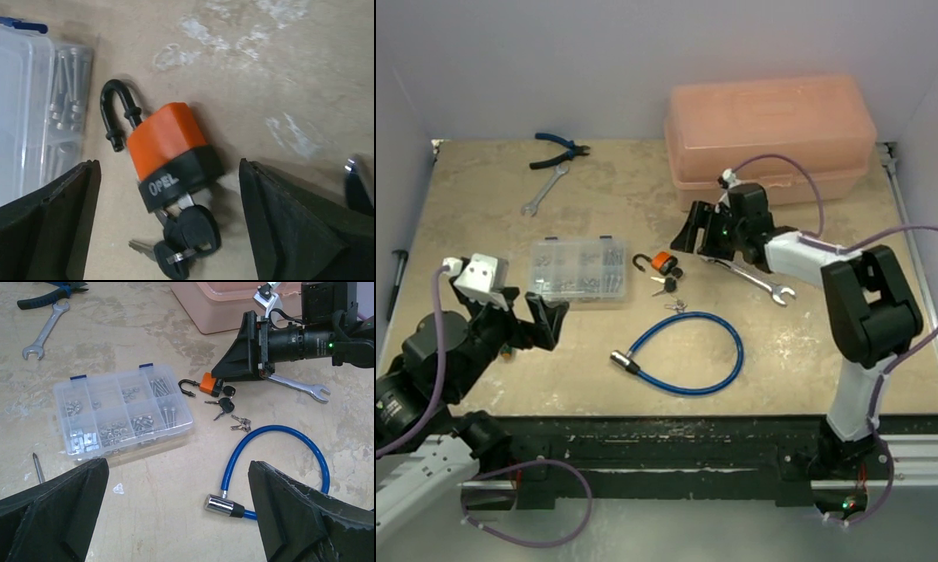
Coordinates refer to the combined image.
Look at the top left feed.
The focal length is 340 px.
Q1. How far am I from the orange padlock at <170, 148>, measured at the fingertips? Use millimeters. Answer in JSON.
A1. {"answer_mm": 10}

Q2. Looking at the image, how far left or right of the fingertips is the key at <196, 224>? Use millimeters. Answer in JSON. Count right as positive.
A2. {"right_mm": 12}

